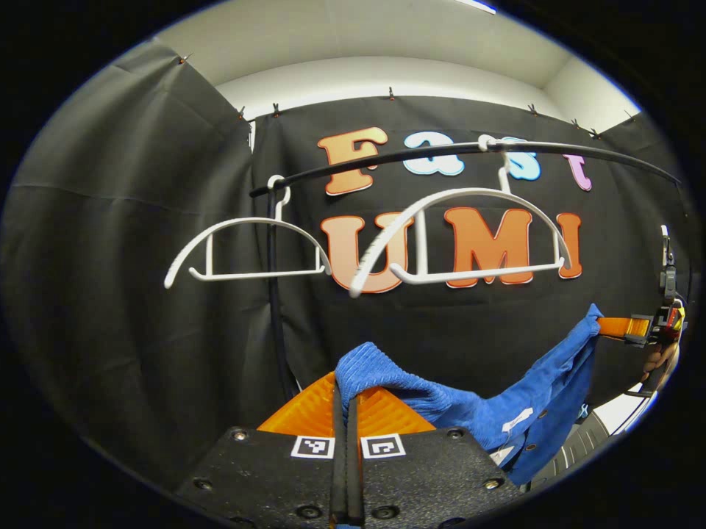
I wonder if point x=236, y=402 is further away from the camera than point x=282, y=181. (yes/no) yes
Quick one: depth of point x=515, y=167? 67.5cm
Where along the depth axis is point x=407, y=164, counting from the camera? 76.5cm
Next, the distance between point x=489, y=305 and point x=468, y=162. 60.2cm
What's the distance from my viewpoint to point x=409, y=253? 77.7cm
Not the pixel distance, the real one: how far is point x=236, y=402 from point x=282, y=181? 74.4cm
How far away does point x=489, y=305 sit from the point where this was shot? 72.9cm
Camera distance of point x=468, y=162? 72.4cm
